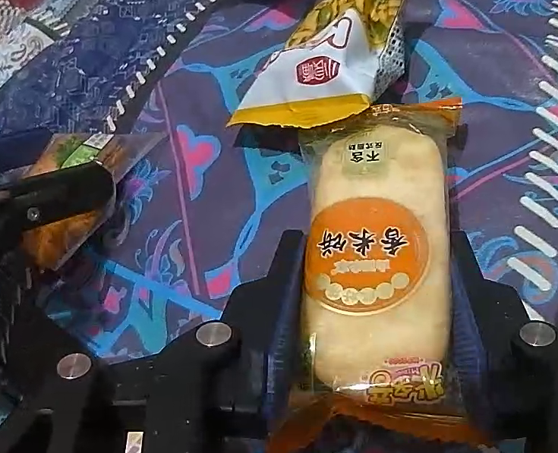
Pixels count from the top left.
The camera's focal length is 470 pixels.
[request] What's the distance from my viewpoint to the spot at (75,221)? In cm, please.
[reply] 17.6 cm.
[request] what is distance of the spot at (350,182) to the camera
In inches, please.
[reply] 4.6 in.
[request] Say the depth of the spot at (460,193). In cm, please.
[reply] 13.6 cm.
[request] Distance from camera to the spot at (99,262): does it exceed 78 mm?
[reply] Yes.
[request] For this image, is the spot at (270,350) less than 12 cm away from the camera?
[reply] Yes.
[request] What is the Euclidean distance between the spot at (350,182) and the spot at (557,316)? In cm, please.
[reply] 6.7 cm.
